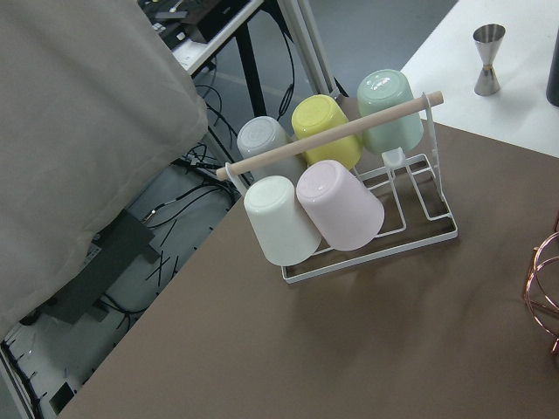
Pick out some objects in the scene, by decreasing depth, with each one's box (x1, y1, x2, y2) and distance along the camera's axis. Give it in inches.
metal jigger: [473, 24, 506, 96]; 26.4 in
white cup rack: [281, 93, 458, 284]; 22.2 in
yellow cup: [292, 94, 362, 169]; 17.7 in
white cup: [244, 175, 321, 266]; 17.5 in
green cup: [357, 70, 424, 155]; 17.2 in
copper wire rack: [522, 213, 559, 356]; 16.6 in
pink cup: [296, 160, 384, 251]; 16.4 in

